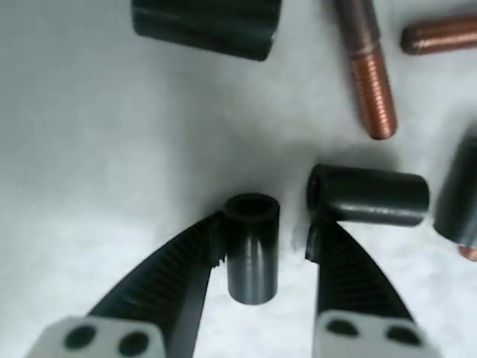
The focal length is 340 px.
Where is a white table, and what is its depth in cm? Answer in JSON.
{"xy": [90, 149], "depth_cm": 9.7}
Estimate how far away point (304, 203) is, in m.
0.11
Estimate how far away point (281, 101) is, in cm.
10.0
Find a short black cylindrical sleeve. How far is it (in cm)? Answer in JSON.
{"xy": [253, 250], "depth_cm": 10.3}
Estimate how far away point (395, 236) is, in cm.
12.3
